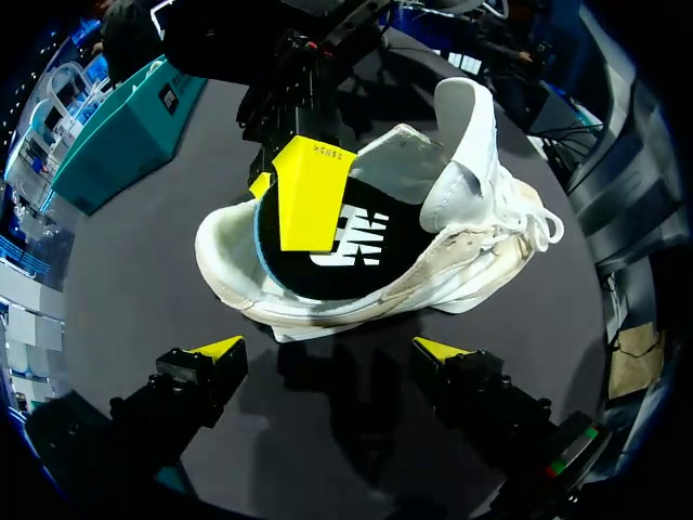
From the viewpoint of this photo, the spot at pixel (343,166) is 7.8 centimetres away.
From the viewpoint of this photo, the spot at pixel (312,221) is 8.0 centimetres away.
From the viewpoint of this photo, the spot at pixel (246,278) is 9.7 centimetres away.
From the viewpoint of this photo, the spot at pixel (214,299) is 19.7 centimetres away.
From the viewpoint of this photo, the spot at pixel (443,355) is 8.0 centimetres away.
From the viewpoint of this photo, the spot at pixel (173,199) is 24.4 centimetres away.
